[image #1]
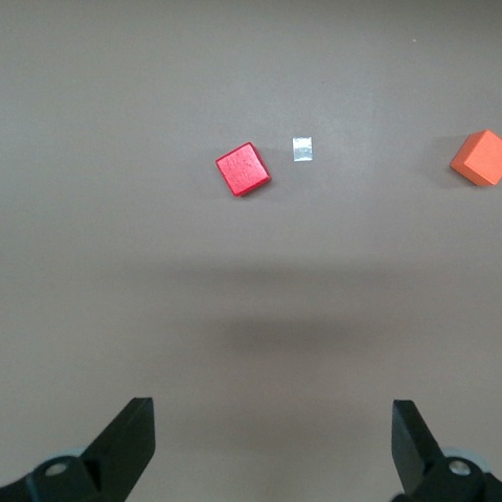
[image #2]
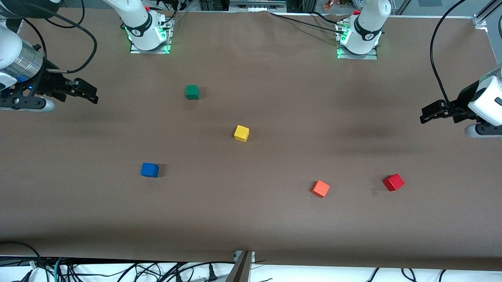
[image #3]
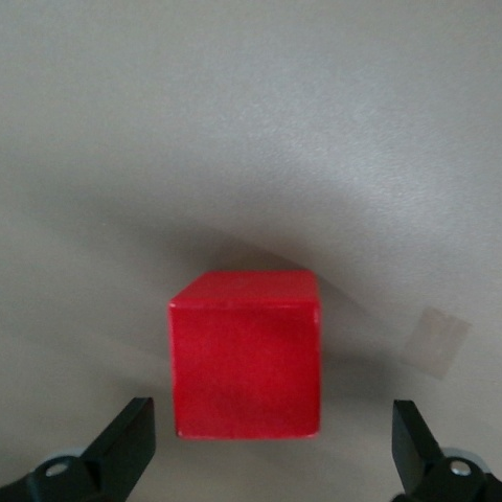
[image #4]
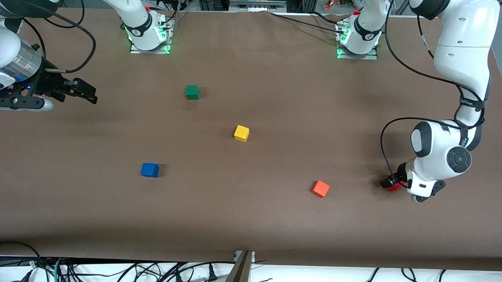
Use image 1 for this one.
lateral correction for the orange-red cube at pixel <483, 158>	right
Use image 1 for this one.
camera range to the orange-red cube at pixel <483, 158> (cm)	48.6
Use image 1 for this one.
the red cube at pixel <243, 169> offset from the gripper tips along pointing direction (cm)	33.5
